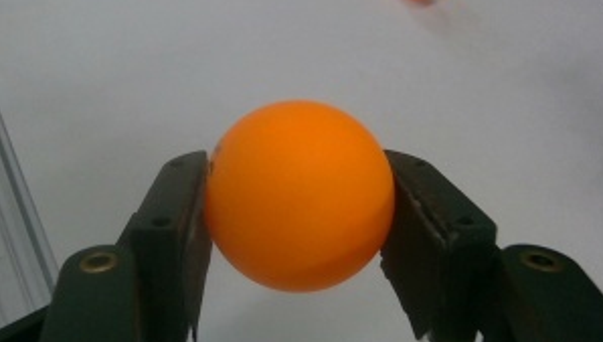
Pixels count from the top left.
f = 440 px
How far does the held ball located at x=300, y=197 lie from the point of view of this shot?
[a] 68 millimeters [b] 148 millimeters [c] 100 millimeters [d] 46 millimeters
a
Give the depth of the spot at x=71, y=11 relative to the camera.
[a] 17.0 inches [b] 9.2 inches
b
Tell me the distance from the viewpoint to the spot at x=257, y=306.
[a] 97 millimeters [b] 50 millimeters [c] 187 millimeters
c
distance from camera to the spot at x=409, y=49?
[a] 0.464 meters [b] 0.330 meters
b
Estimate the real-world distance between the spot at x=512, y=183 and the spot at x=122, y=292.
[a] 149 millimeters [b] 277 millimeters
b
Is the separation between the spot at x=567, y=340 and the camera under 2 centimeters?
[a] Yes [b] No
b
